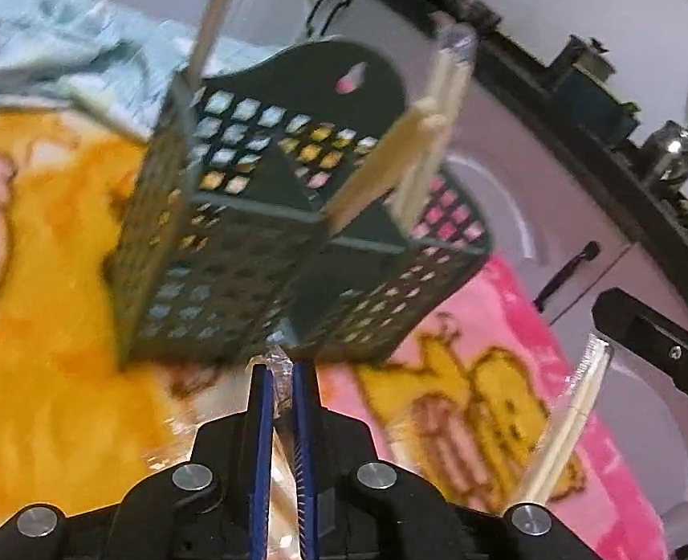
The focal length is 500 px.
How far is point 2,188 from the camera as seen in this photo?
23.8cm

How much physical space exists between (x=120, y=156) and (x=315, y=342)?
0.194 meters

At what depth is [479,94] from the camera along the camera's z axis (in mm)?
696

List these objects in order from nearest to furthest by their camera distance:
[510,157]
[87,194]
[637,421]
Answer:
[87,194]
[637,421]
[510,157]

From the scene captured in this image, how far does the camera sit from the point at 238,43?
603 mm

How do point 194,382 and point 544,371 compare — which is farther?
point 544,371

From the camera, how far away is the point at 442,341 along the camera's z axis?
38.4 cm

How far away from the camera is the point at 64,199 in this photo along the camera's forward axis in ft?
0.863

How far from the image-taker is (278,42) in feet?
3.664

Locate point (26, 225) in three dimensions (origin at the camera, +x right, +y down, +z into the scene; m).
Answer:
(-0.176, -0.030, 0.233)

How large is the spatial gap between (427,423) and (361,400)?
5.3 cm

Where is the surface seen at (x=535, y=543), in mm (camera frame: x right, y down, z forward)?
(30, 39, 63)

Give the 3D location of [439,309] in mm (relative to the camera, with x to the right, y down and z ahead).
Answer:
(80, 25, 409)

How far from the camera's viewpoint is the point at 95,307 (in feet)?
0.752

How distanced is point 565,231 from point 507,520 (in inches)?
23.60

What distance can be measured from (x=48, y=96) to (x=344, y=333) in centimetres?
28.0

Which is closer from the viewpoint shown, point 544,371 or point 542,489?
point 542,489

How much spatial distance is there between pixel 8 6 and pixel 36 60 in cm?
8.0

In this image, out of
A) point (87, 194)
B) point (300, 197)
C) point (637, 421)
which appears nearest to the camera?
point (300, 197)

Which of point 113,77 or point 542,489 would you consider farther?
point 113,77

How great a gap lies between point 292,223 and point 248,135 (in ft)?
0.231

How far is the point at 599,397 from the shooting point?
1.803 ft

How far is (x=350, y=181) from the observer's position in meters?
0.174
